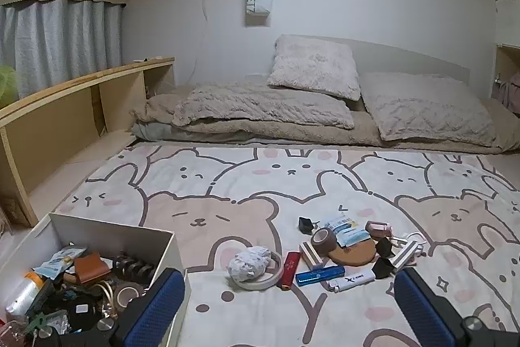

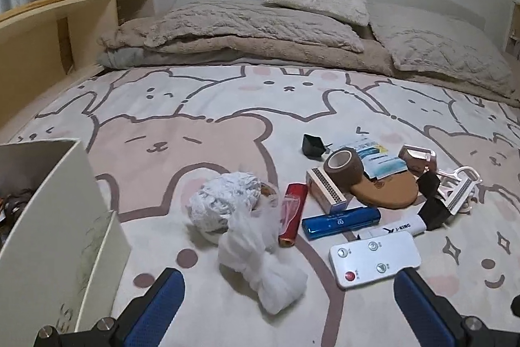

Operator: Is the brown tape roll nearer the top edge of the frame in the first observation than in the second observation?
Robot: no
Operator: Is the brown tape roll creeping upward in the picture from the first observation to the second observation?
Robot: yes
